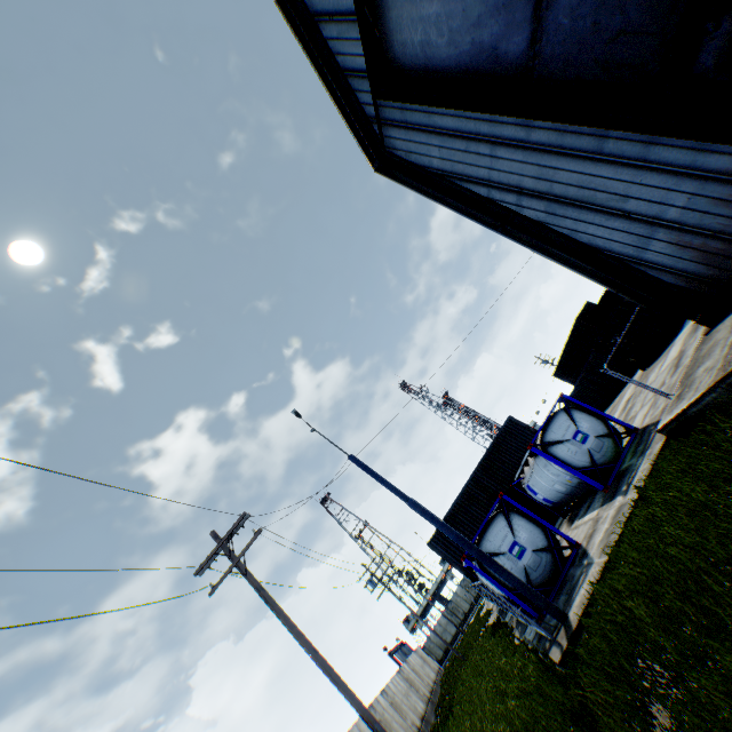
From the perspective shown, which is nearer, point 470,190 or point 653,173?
point 653,173

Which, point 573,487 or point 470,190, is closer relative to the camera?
point 470,190

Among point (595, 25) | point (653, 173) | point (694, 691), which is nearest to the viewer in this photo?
point (694, 691)

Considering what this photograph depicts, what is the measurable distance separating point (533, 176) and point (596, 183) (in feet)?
5.14

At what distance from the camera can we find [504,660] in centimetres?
1286

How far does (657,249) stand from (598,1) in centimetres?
550

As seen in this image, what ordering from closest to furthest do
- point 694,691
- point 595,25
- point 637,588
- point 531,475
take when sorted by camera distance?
point 694,691 → point 637,588 → point 595,25 → point 531,475

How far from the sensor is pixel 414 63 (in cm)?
1005

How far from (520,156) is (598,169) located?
1930 mm

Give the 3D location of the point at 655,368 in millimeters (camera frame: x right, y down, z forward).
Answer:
(14544, 143, 18359)

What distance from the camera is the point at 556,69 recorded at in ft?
26.8

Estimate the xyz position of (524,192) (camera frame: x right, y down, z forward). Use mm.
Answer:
(4501, -4923, 10398)

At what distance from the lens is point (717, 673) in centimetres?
373

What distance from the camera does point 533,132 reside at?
9008mm

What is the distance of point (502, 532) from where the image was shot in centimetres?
1374

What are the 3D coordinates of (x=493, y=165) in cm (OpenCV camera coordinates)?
(361, -568, 1035)

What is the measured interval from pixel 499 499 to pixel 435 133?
42.4ft

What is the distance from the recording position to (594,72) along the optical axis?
7.81 meters

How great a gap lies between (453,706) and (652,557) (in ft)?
58.7

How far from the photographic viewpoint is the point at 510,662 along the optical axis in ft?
39.7

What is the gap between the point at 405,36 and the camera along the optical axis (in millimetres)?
9648

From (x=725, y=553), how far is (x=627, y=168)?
8.00 meters

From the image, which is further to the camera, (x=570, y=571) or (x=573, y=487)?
(x=573, y=487)
